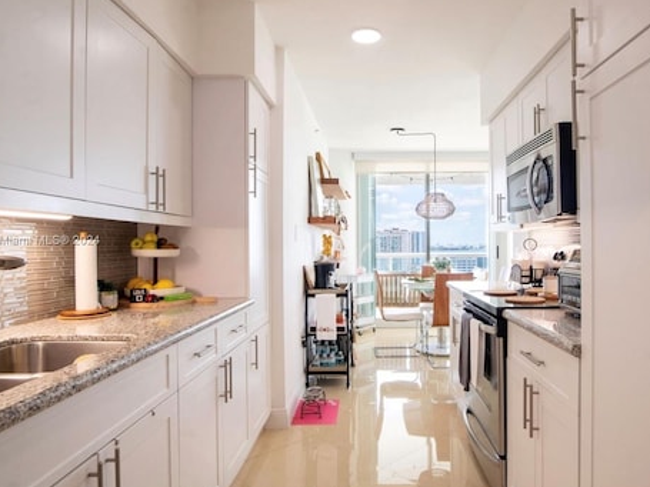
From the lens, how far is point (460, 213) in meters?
6.45

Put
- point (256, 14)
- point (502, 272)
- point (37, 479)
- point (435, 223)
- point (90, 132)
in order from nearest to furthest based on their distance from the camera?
1. point (37, 479)
2. point (90, 132)
3. point (256, 14)
4. point (502, 272)
5. point (435, 223)

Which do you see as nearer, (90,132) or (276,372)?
(90,132)

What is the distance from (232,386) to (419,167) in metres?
4.96

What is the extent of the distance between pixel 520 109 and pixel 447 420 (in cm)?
215

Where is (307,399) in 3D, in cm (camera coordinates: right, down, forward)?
(-12, 120, 333)

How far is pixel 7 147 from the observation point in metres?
1.30

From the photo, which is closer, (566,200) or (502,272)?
(566,200)

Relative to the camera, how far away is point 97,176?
173 centimetres

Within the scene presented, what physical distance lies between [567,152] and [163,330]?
1.76m

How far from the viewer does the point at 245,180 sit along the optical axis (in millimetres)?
2508

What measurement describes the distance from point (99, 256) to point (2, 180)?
112cm

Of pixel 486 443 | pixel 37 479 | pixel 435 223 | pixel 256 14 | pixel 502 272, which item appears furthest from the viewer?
pixel 435 223

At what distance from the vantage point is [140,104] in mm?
2020

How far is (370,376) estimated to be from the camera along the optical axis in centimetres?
401

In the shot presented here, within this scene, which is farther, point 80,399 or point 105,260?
point 105,260

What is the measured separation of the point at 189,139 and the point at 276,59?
973 mm

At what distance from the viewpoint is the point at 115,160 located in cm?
184

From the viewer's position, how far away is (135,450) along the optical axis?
132 cm

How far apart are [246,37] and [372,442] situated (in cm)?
253

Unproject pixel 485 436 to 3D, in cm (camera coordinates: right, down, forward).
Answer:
(82, 99, 212)

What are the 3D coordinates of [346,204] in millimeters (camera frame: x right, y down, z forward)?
(340, -569, 6306)

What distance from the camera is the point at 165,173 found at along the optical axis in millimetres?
2230
